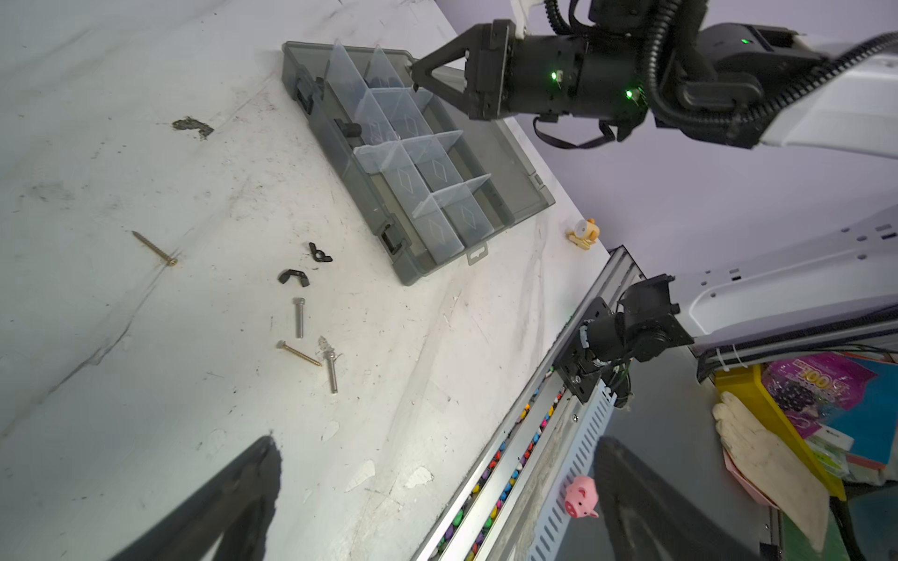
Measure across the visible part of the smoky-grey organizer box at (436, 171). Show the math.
True span ≈ 31.3 cm
Edges: (362, 48), (486, 254)
Span in pixels = √((486 - 362)² + (254 - 48)²) = 240 px
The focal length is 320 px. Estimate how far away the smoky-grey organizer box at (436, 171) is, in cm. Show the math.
Depth = focal length · true span / span in pixels = 320 · 31.3 / 240 = 41.7 cm
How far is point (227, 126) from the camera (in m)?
0.336
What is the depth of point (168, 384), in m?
0.236
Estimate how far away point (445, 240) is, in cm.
38.7
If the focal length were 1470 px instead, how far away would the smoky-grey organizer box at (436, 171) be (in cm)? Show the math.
Depth = focal length · true span / span in pixels = 1470 · 31.3 / 240 = 191.7 cm
